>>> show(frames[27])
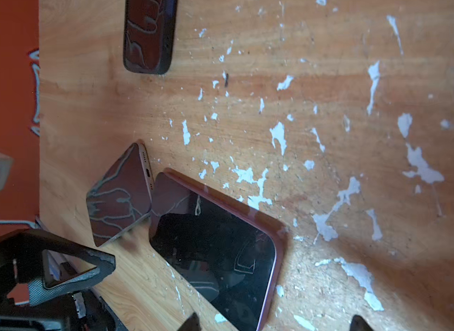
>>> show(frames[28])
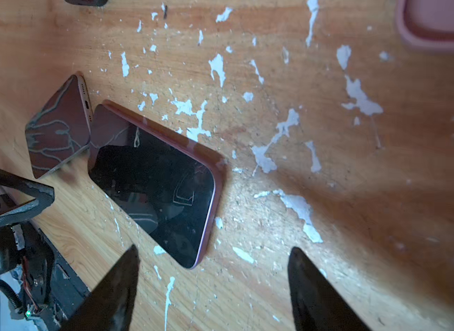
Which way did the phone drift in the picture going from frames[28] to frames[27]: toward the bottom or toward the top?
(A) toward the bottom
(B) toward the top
(A)
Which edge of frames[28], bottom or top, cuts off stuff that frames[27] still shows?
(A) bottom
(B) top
(B)
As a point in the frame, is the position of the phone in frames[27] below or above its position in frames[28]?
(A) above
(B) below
(B)
